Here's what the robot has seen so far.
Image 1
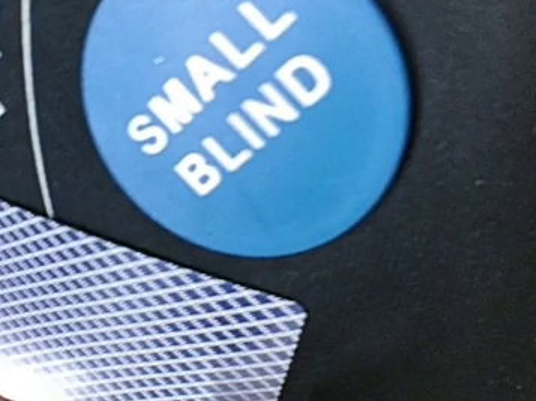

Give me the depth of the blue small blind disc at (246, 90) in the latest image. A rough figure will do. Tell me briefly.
7 cm.
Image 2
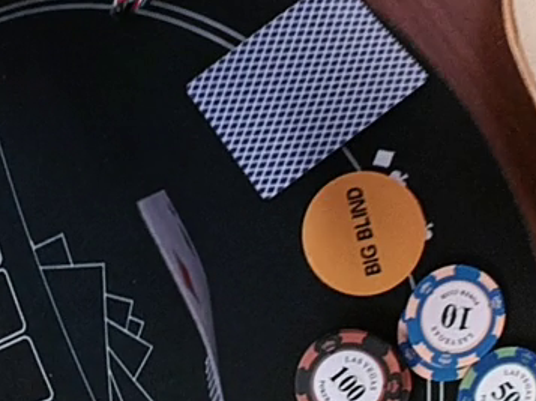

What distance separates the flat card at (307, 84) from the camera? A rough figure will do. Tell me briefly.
About 21 cm from the camera.
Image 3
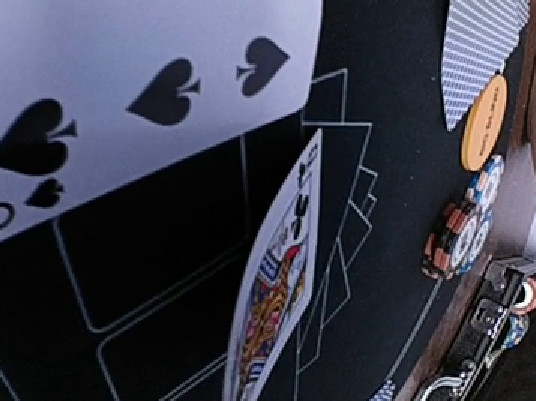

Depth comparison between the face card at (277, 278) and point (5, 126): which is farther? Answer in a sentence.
The face card at (277, 278) is further.
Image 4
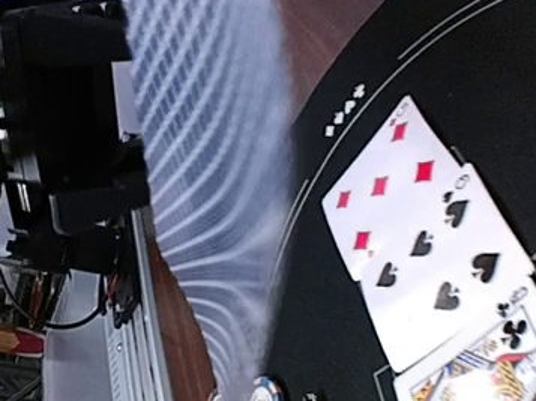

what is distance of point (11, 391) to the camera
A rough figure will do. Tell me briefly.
Roughly 307 cm from the viewpoint.
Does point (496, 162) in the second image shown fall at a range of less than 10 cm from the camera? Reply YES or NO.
NO
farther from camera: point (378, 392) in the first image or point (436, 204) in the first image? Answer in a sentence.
The farther one is point (378, 392) in the first image.
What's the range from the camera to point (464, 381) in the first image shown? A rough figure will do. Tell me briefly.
Looks like 9 cm.
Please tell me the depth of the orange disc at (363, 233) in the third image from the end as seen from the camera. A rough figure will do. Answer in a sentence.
It's roughly 20 cm from the lens.
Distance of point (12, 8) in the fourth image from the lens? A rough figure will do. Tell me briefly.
About 17 cm.
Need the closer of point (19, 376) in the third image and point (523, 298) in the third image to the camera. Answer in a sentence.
Point (19, 376) in the third image is nearer the lens.
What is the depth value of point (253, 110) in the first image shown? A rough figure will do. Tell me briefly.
Estimated at 7 cm.
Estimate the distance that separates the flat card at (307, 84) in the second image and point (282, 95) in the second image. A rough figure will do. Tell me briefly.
~1 cm
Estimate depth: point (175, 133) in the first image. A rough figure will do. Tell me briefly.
Depth: 7 cm.
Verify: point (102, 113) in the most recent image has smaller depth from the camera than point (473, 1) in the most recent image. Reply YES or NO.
YES
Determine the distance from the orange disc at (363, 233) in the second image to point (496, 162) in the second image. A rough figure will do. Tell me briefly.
Roughly 6 cm.
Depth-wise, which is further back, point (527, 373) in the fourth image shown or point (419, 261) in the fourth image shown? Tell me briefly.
Point (419, 261) in the fourth image shown, I'd say.
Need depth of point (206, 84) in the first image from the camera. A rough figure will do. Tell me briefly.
7 cm from the camera.
